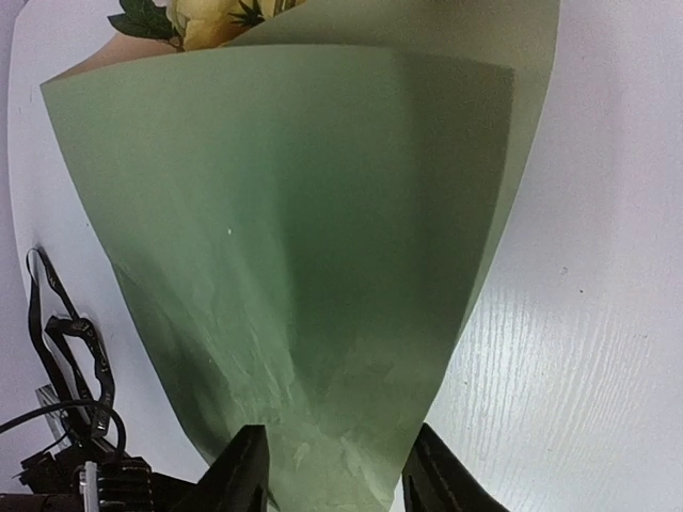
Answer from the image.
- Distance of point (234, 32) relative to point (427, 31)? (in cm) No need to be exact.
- 9 cm
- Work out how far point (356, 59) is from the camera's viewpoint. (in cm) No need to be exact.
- 13 cm
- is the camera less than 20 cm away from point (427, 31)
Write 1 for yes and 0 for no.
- 1
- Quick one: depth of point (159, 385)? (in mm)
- 306 mm
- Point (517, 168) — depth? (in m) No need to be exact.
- 0.14 m
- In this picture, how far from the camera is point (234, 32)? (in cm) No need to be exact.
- 14 cm
